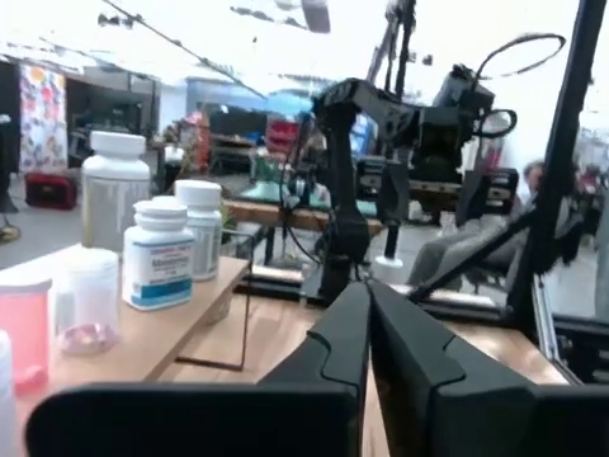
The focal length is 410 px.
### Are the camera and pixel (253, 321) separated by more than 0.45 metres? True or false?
True

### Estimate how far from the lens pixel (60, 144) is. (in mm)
Close to 5419 millimetres.

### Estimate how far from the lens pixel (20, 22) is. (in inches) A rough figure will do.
That's 203 inches.

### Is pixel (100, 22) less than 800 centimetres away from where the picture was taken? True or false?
True

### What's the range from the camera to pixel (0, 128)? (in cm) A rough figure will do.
About 408 centimetres.

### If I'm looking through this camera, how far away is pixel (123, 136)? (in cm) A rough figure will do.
About 45 centimetres.

